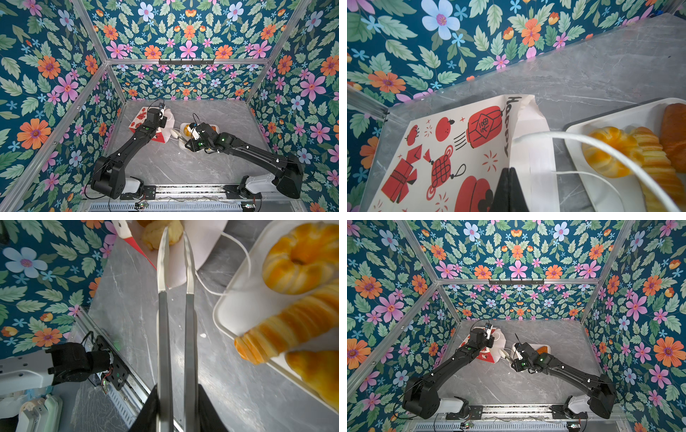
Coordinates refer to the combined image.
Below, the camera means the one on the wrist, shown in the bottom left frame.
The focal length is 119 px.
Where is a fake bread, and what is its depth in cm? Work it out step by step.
Location: (157, 234)
Edges: (141, 238), (183, 227)
Size in pixels = sqrt((183 - 141)**2 + (238 - 227)**2) = 43 px
True size ~ 9.9 cm
Depth = focal length * true size / size in pixels = 119 * 9.9 / 43 = 27.4 cm
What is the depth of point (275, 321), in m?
0.183
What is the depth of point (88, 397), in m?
0.433
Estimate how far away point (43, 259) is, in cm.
41.0
